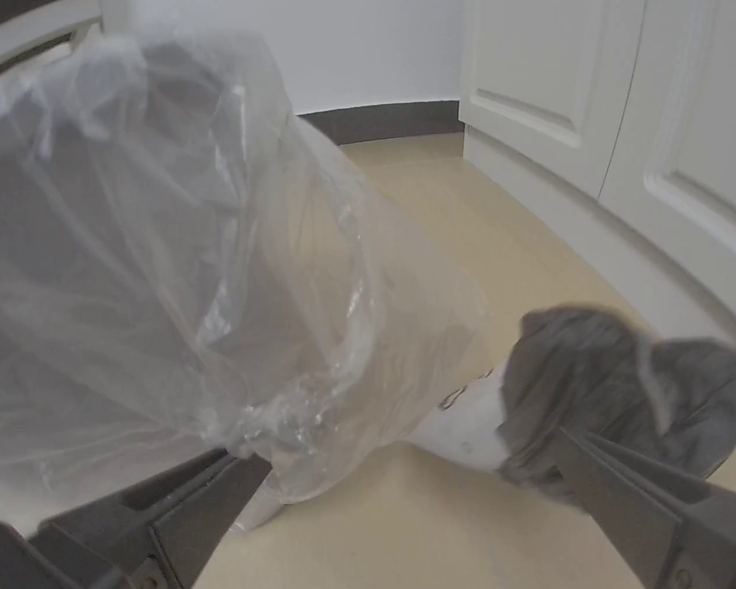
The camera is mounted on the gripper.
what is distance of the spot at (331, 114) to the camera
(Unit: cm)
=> About 69.0 cm.
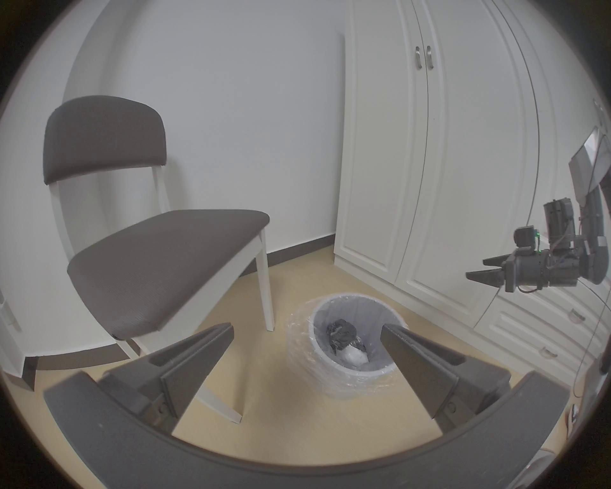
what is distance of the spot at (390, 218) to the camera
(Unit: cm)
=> About 64.3 cm.
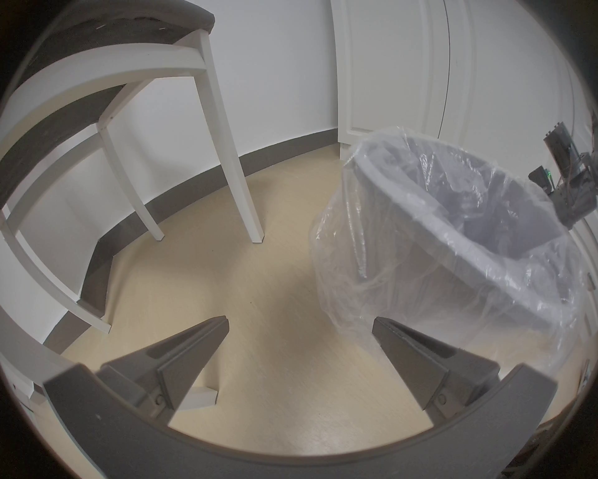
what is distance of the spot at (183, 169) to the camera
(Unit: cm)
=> About 48.2 cm.
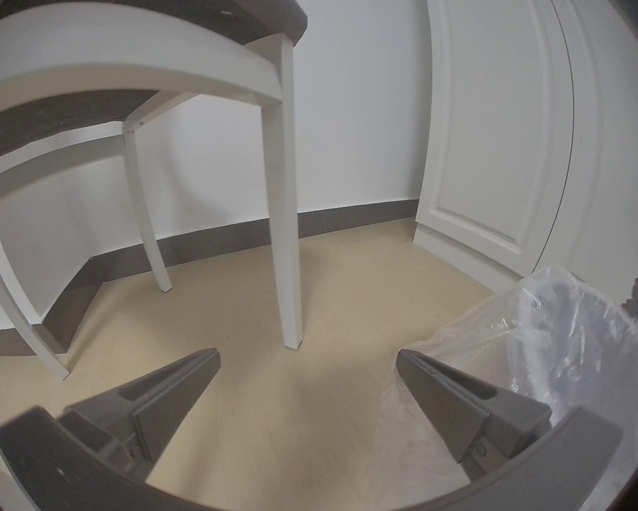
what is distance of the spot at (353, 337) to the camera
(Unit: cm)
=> About 34.5 cm.
